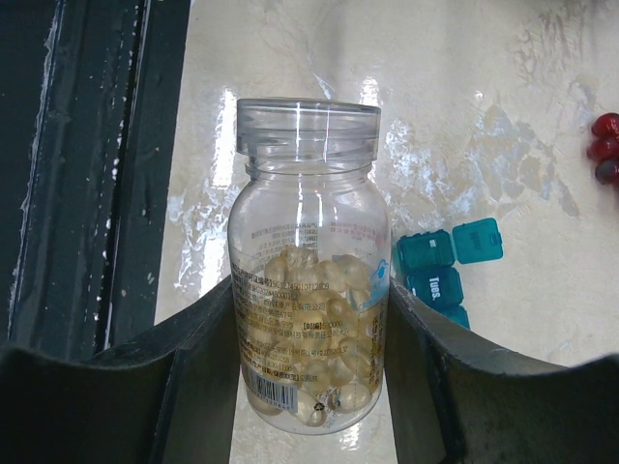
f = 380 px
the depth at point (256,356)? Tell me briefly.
Roughly 0.113 m.

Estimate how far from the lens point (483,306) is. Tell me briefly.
Around 0.302 m.

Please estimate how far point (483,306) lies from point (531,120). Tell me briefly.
0.165 m

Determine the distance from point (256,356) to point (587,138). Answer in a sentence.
I get 0.348 m.

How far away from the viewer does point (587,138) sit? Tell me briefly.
Looks like 0.323 m.

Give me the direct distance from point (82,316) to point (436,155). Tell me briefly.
Just about 0.306 m.

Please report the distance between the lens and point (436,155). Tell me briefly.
Estimated at 0.315 m.

